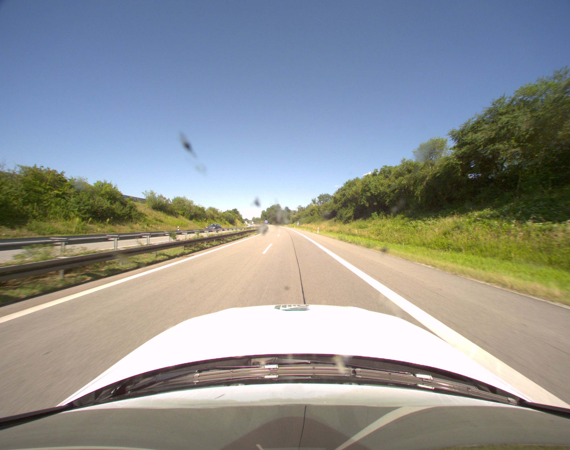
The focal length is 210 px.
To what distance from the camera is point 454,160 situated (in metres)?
14.1

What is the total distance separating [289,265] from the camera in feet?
26.0

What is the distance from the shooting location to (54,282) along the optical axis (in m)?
5.59

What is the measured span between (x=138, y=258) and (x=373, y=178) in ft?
93.7

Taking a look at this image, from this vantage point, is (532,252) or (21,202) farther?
(21,202)

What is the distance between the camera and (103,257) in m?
6.72

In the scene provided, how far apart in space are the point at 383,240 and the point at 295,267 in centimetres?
1501

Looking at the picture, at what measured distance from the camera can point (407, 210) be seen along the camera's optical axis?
2454 cm

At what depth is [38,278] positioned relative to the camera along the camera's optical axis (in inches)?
219

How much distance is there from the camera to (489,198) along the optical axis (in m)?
15.0

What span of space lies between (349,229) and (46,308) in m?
30.6

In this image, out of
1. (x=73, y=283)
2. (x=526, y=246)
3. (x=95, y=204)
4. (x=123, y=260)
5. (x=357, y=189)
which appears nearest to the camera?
(x=73, y=283)

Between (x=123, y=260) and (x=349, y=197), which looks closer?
(x=123, y=260)

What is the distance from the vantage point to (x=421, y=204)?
2136 centimetres

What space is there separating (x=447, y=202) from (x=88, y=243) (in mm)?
24233

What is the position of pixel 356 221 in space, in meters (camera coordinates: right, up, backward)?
(10.47, 0.36, -33.19)

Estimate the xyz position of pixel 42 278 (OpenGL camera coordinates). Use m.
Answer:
(-6.47, -1.43, -5.60)

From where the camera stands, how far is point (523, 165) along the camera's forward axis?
12.8 metres

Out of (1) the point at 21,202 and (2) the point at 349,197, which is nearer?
(1) the point at 21,202

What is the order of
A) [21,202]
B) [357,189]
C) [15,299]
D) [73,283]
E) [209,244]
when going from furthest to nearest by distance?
1. [357,189]
2. [21,202]
3. [209,244]
4. [73,283]
5. [15,299]

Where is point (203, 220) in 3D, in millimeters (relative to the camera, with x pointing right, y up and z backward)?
(-26530, 976, -66517)

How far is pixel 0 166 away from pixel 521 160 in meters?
38.7

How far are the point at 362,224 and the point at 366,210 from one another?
933cm
